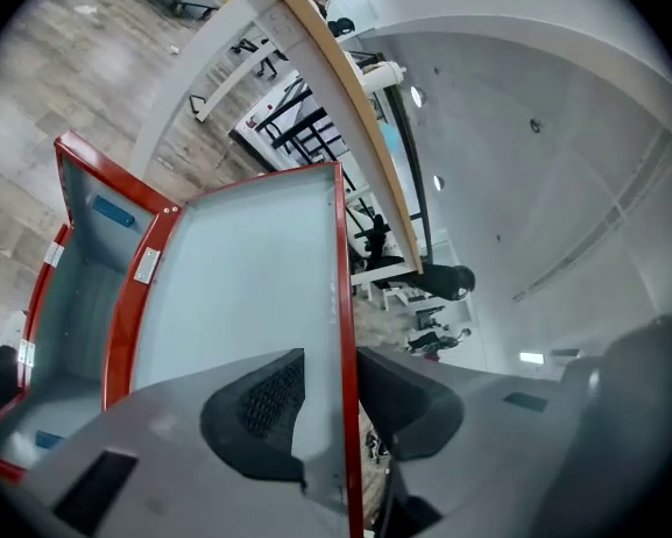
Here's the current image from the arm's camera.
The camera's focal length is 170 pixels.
[request] Which sits in front relative to the camera, the spot at (397, 119) or the spot at (467, 179)?
[reply] spot at (397, 119)
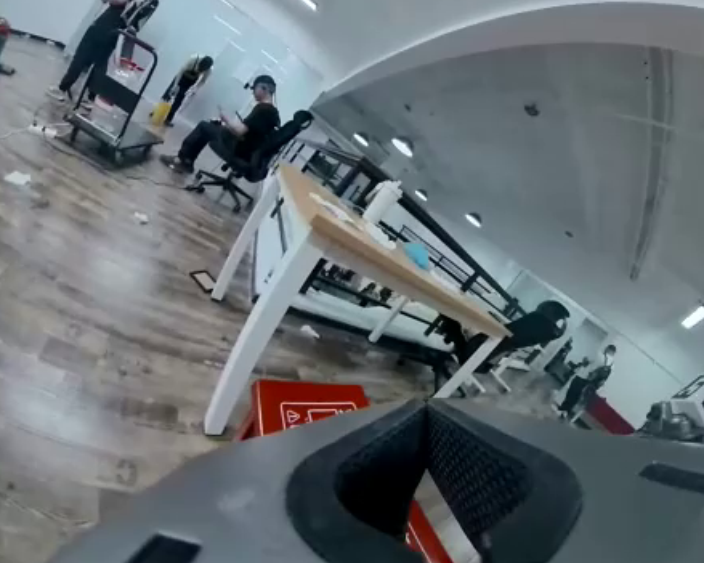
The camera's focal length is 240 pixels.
[request] Which sits in front relative to the camera, the box @ (297, 406) or the spot at (299, 323)?
[reply] box @ (297, 406)
